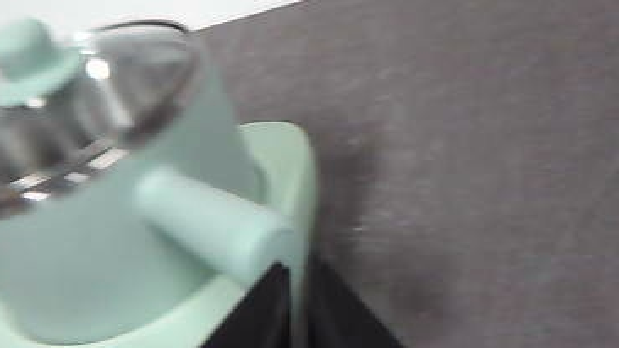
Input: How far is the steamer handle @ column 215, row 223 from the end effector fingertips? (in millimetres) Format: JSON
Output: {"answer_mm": 175}
